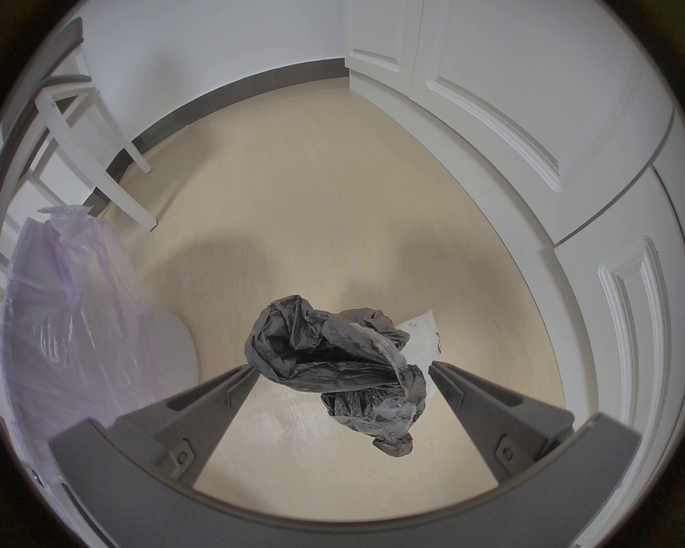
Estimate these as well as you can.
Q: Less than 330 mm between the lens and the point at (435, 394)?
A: Yes.
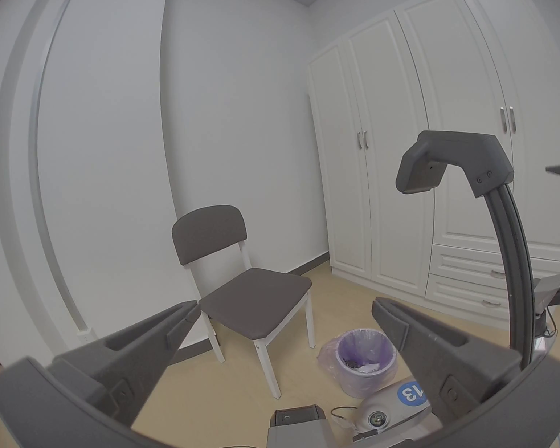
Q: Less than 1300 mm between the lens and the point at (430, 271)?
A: Yes.
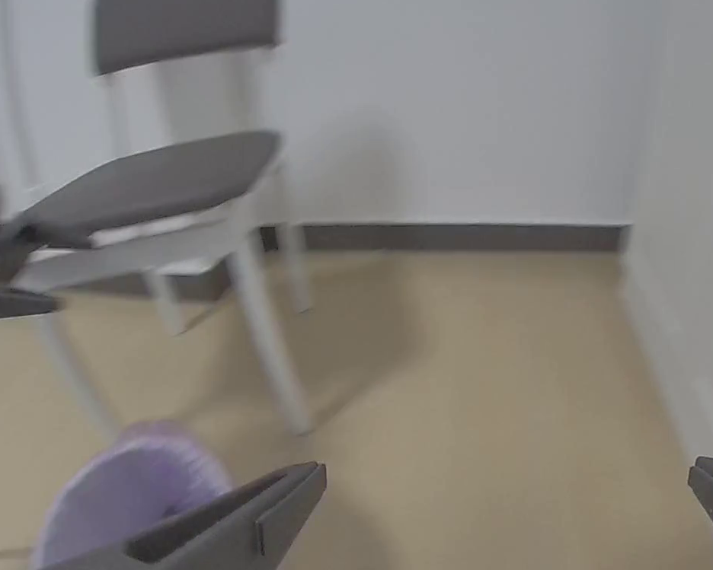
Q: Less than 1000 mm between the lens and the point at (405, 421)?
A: Yes.
